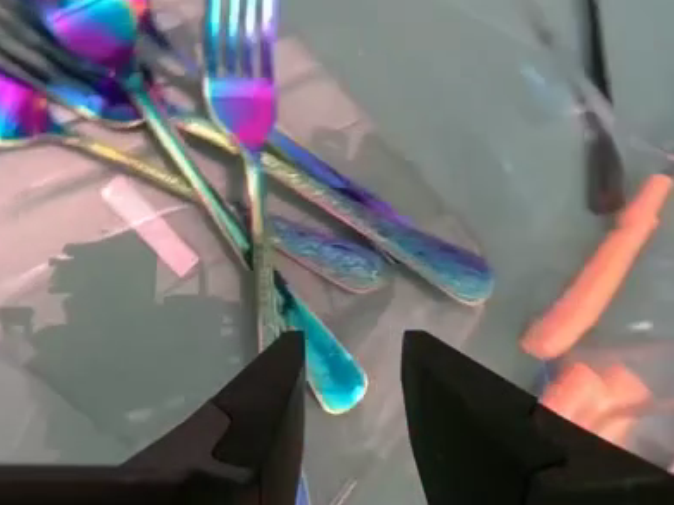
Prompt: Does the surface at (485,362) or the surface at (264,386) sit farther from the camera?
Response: The surface at (485,362).

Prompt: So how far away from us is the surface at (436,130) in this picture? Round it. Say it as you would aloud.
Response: Nine inches.

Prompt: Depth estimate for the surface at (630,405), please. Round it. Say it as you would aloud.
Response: Ten inches.

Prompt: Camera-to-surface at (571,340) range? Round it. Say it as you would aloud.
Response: Ten inches.

